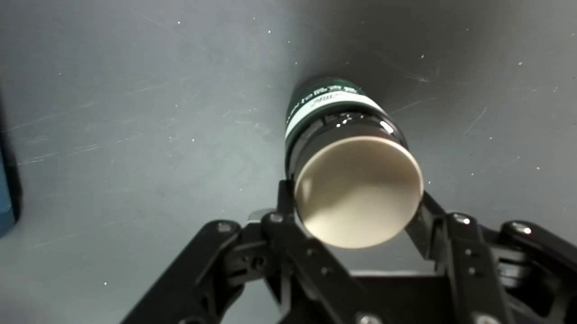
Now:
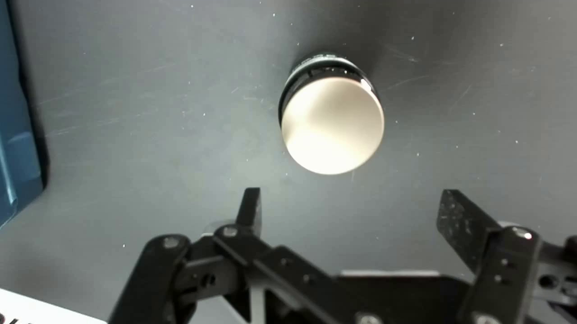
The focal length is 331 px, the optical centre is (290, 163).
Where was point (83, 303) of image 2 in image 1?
out of view
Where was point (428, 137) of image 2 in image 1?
[441, 163]
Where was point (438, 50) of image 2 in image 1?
[451, 69]
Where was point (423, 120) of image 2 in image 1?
[435, 145]
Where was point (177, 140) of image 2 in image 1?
[163, 168]
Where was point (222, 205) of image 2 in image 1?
hidden
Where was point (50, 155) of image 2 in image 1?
[23, 185]
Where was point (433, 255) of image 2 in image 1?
hidden
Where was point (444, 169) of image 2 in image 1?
[458, 197]
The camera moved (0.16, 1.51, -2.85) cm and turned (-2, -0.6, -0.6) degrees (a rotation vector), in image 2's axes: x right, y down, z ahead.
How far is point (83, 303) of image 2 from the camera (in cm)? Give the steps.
Same point in image 1: out of view, so can't triangulate
Estimated depth: about 40.3 cm
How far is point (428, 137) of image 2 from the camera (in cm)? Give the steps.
Same point in image 1: (441, 163)
Lens distortion: small
Without the rotation = (441, 163) rotated by (2, 0.6, 0.6) degrees = (445, 153)
Disparity in x = 445 - 428 = 17 px
Pixels from centre = 445 - 290 = 155 px
Depth = (focal length * move right - pixels from centre * move ahead) / disparity = (331 * 0.16 - 155 * (-2.85)) / 17 = (52.96 - (-441.75)) / 17 = 494.71 / 17 = 29.1 cm
